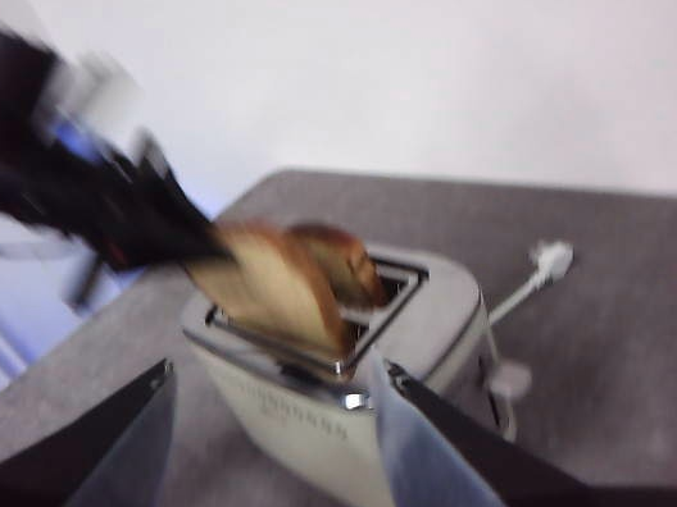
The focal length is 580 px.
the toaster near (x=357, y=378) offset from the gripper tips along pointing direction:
0.221 meters
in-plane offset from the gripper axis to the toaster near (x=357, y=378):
right 0.052 meters and down 0.136 meters
